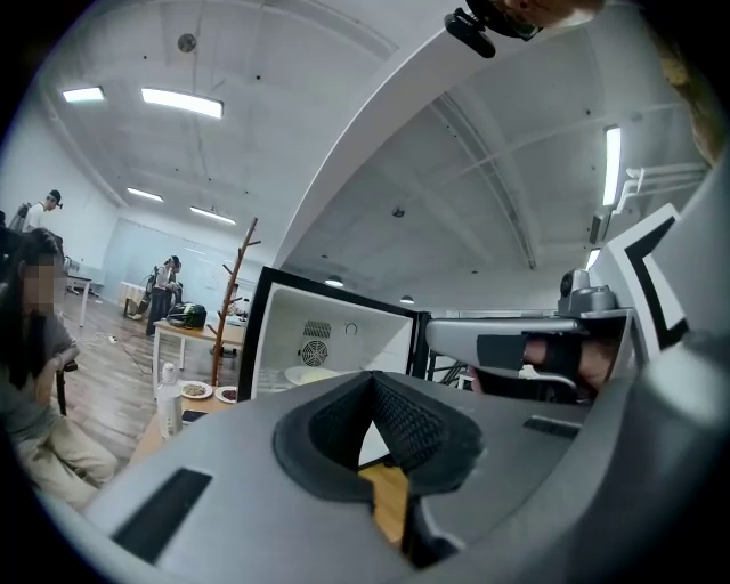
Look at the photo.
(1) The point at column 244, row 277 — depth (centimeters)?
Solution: 411.5
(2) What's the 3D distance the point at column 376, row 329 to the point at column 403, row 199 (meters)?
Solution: 2.844
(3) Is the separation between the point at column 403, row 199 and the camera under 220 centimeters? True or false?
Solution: false
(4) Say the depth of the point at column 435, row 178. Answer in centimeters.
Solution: 223.7
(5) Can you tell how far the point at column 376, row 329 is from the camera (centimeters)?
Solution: 55.2
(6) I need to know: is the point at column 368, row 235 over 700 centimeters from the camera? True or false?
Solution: false
